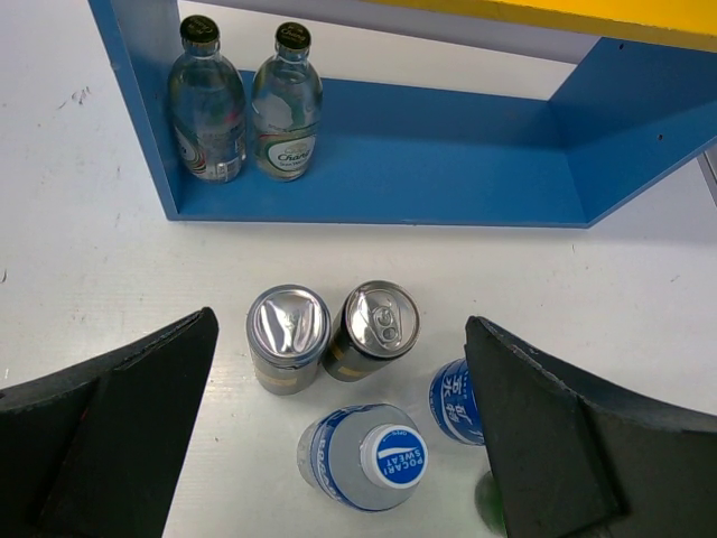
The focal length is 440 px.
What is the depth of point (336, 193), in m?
0.492
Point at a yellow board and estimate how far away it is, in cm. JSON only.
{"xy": [676, 22], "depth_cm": 28.9}
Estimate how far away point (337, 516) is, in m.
0.382
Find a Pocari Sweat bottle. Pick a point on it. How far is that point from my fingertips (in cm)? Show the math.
Where the fingertips would meet: at (339, 324), depth ≈ 14.9 cm
Pocari Sweat bottle: at (362, 454), depth ≈ 22.4 cm
Forward = object depth - fingertip depth = 22.4 - 14.9 = 7.5 cm
Right of the fingertips ≈ 0.9 cm
Down from the fingertips ≈ 7.6 cm
Straight-line distance = sqrt(forward^2 + right^2 + down^2) = sqrt(7.5^2 + 0.9^2 + 7.6^2) = 10.7 cm
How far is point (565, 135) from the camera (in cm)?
59.6
